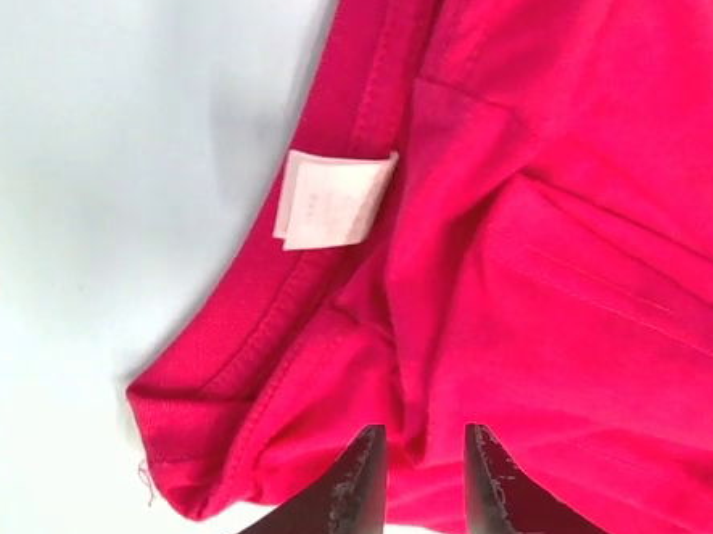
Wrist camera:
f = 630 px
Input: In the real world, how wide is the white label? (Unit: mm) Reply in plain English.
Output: 27 millimetres
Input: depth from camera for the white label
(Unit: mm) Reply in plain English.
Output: 159 millimetres, roughly.
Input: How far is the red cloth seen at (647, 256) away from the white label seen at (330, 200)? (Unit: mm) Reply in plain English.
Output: I get 93 millimetres.
